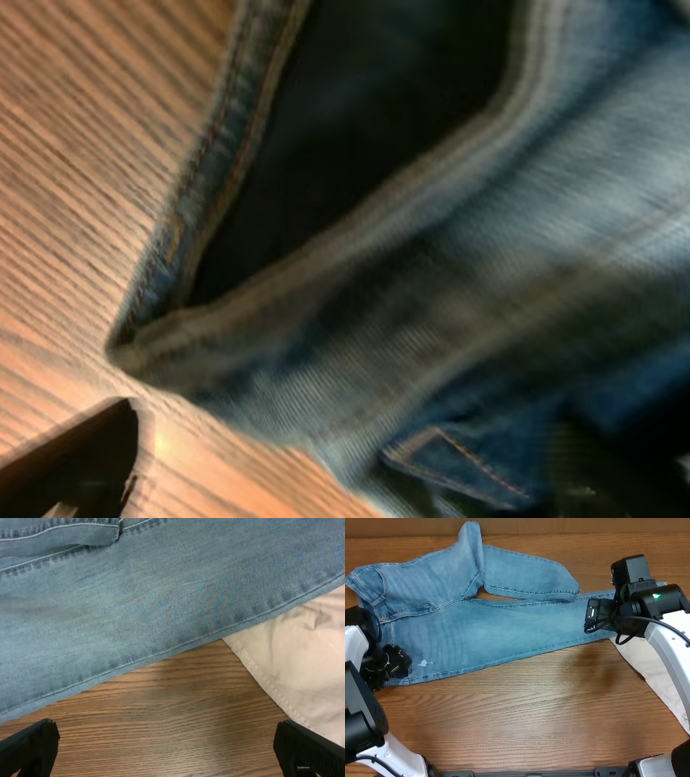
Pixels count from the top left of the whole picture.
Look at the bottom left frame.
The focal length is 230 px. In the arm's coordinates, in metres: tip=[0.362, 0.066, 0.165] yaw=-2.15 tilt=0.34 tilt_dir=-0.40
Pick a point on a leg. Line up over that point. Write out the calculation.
Leg: at (117, 610)
Going straight down, the gripper lands at: (176, 663)
Gap right in the image ≈ -0.068 m
Gap up in the image ≈ 0.060 m
Image right, in the arm's axes = (cos(yaw), sin(yaw)) = (cos(-2.15), sin(-2.15)) = (-0.547, -0.837)
Image up, in the arm's axes = (-sin(yaw), cos(yaw)) = (0.837, -0.547)
Move = gap right · image right + gap up · image up = -0.068 · (-0.547, -0.837) + 0.060 · (0.837, -0.547) = (0.087, 0.024) m
New position = tip + move = (0.362, 0.066) + (0.087, 0.024) = (0.449, 0.090) m
Length of the move = √(0.087² + 0.024²) = 0.090 m
Lined up before moving (within 0.02 m)? 0.090 ≥ 0.02, so no
